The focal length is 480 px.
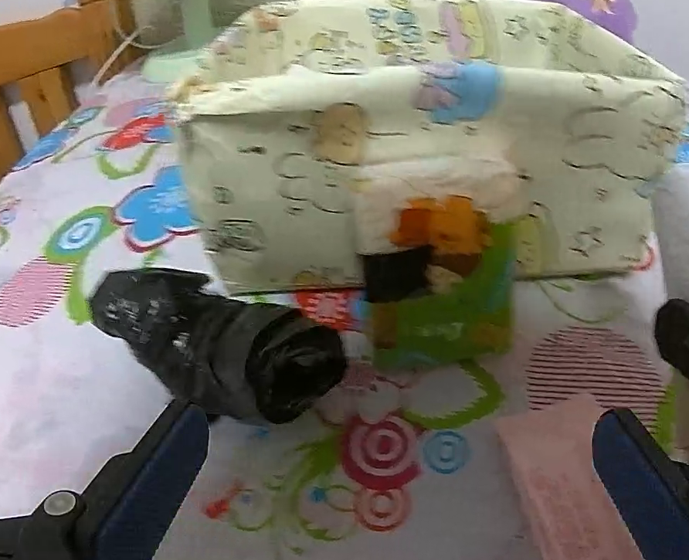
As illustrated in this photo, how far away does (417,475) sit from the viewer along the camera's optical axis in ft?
0.483

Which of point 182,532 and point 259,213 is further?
point 259,213

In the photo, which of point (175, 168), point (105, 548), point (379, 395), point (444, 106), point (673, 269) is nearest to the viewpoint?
point (105, 548)

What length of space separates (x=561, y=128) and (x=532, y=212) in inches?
1.53

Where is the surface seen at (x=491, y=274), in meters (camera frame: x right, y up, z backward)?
(0.048, 0.002, -0.152)

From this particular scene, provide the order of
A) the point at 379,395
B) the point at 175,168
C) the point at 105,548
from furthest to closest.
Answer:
the point at 175,168
the point at 379,395
the point at 105,548

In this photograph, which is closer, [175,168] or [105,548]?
[105,548]

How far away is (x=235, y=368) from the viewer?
0.140 metres

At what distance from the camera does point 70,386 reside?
186mm

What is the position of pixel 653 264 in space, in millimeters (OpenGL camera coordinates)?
(156, 7, -204)

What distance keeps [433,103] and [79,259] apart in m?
0.219

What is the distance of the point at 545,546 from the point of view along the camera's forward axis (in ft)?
0.385

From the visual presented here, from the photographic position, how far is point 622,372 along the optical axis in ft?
0.533

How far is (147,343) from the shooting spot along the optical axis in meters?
0.157

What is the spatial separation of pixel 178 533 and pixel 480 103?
176 mm

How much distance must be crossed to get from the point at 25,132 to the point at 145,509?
2.879 feet

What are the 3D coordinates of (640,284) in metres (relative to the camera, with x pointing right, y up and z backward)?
(0.141, -0.003, -0.196)

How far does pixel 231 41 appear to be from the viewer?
0.206 metres

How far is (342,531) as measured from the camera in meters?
0.135

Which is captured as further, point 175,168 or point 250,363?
point 175,168

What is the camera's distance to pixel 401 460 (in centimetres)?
15.2

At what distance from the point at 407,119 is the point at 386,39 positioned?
0.147m

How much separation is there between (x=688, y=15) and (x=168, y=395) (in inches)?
32.73
